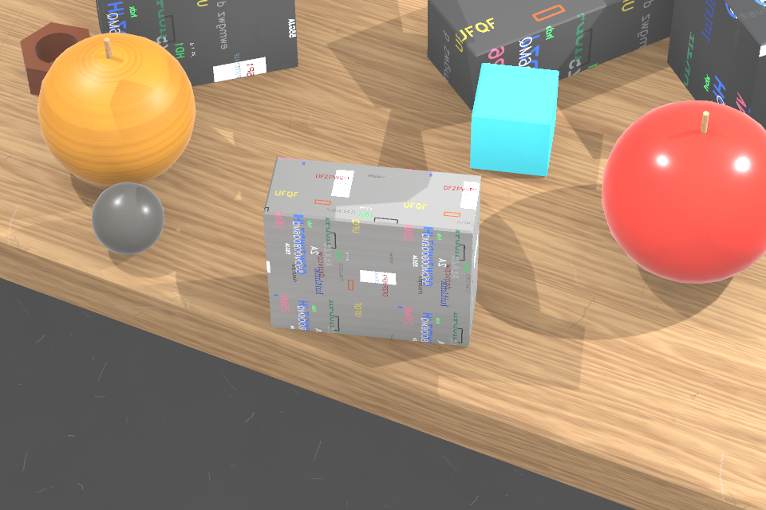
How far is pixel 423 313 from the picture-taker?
88.6cm

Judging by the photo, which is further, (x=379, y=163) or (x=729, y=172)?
(x=379, y=163)

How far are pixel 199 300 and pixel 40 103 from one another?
0.367 ft

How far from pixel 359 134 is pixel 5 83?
0.169 metres

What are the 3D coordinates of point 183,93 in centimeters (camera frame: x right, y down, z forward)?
(-8.7, -7.0, 93.5)

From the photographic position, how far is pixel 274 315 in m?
0.900

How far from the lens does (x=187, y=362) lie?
5.734ft

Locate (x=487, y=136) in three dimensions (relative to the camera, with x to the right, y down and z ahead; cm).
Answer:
(4.6, -5.2, 94.9)

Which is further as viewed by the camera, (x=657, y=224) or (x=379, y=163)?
(x=379, y=163)

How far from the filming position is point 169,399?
1723mm

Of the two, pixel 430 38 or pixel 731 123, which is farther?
pixel 430 38

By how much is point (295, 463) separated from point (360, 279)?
2.694ft

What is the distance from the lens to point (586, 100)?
99.6 cm

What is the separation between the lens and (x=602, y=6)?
3.227 feet

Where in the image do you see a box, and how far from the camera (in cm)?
(373, 250), 86.1 cm

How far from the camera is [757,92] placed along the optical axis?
0.937 m

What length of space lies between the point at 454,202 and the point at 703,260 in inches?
4.27

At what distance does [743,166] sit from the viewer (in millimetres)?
874
